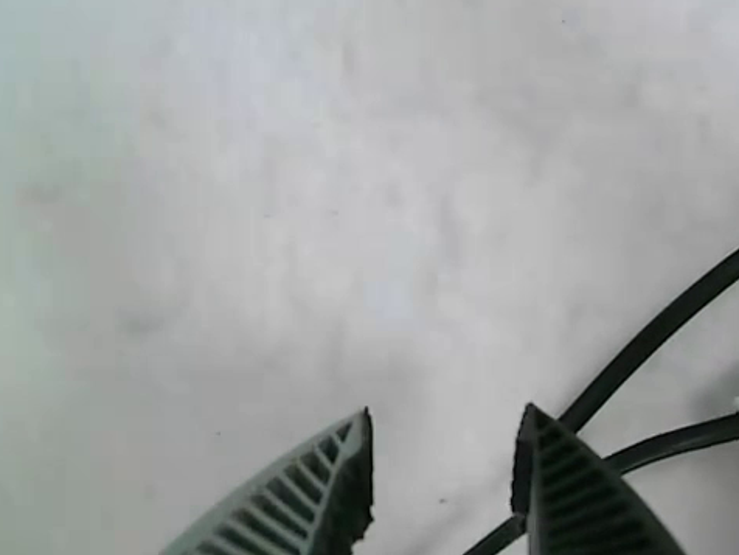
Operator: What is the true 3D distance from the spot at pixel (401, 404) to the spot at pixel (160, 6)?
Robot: 0.106 m
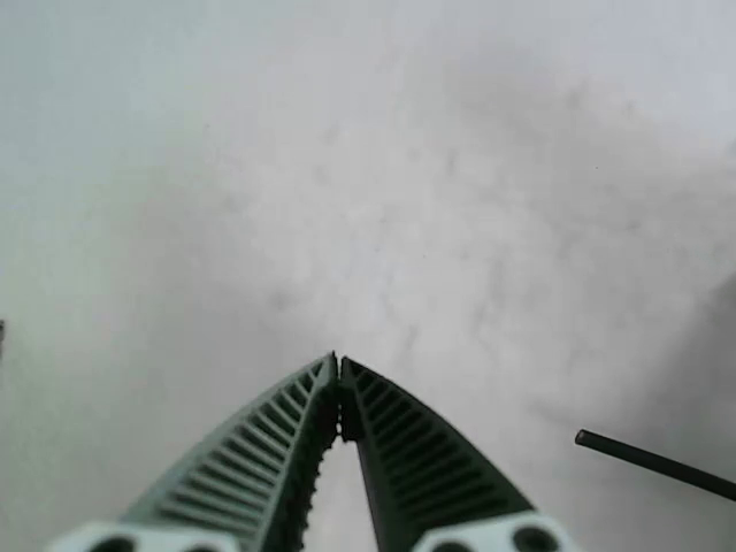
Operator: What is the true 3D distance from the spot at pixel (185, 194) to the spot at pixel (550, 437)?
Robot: 0.149 m
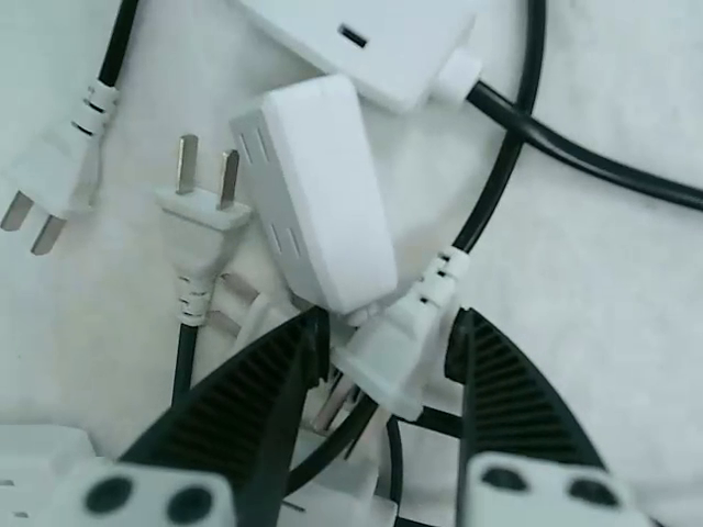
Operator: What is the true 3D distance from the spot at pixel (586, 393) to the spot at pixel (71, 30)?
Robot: 0.175 m
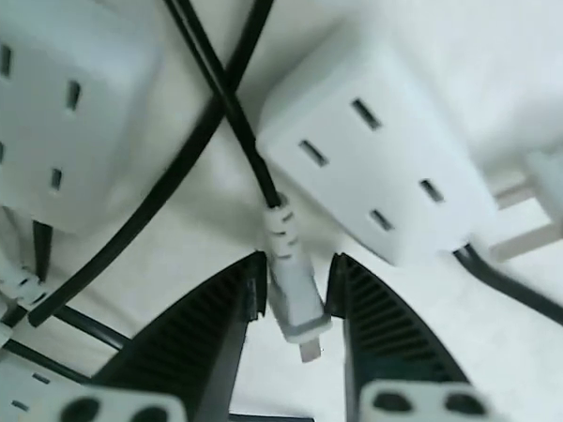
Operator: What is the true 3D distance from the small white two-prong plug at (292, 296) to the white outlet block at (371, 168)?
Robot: 0.051 m
